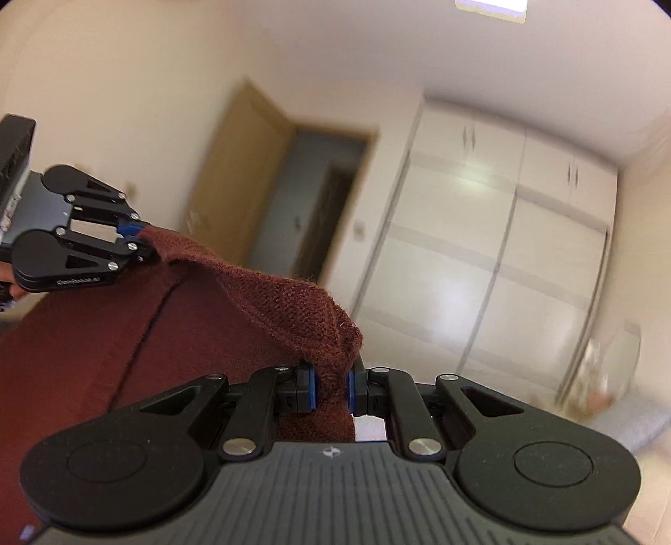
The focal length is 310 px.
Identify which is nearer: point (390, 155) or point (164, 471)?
point (164, 471)

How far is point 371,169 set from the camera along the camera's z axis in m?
2.286

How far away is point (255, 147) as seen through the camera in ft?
7.430

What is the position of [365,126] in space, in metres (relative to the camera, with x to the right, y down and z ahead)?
(0.254, -1.325, 2.315)

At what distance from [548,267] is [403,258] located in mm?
1102

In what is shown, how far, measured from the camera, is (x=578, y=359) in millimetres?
1717

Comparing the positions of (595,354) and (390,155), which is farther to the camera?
(390,155)

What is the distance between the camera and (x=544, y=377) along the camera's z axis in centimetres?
180.9

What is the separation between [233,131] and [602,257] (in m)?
2.947

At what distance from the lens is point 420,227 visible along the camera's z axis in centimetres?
215.3

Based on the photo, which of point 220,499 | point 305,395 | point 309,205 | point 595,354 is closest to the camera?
point 220,499

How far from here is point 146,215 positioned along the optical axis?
5.501ft

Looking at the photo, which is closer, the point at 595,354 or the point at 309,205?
the point at 595,354

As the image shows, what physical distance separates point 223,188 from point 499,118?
88.67 inches

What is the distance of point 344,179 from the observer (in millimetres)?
2486

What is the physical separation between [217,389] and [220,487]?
38 millimetres

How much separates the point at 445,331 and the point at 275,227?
1.608 metres

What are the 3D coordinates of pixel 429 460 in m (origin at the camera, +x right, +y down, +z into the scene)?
(0.019, 0.034, 0.053)

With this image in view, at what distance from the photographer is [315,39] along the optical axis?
1.907 metres

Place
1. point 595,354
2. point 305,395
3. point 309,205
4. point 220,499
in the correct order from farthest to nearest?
point 309,205, point 595,354, point 305,395, point 220,499

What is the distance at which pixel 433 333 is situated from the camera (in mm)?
2084

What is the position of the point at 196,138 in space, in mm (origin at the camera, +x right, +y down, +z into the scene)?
(-955, -1034, 1822)

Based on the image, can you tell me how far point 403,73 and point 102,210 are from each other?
2588mm
